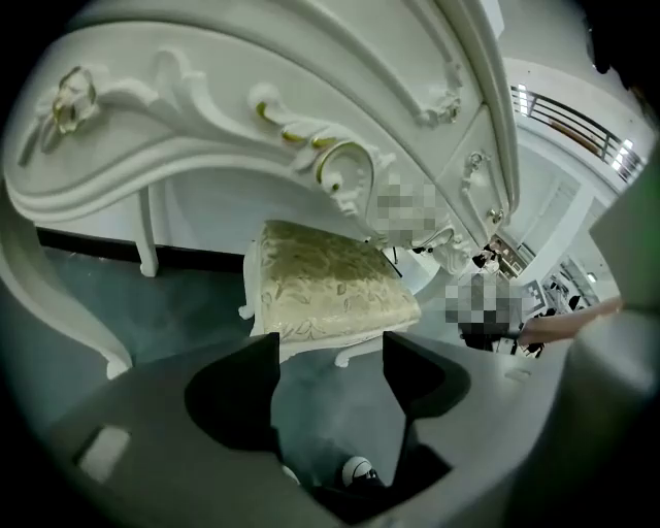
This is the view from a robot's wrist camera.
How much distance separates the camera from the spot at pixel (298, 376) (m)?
0.464 meters
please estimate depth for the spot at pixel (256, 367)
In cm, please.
6.4 centimeters
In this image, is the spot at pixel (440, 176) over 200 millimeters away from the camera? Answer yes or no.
No
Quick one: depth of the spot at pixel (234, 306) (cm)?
53.5 centimeters
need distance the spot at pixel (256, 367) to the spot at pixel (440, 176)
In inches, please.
8.7 inches
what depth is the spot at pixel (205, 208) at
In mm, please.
415 millimeters
